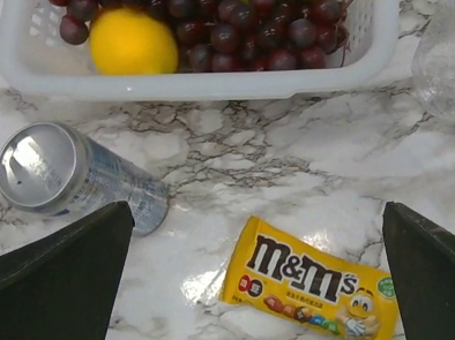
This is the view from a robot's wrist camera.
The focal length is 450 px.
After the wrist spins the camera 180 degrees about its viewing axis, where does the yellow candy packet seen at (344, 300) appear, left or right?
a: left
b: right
a
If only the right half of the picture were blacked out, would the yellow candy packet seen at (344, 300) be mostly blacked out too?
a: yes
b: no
a
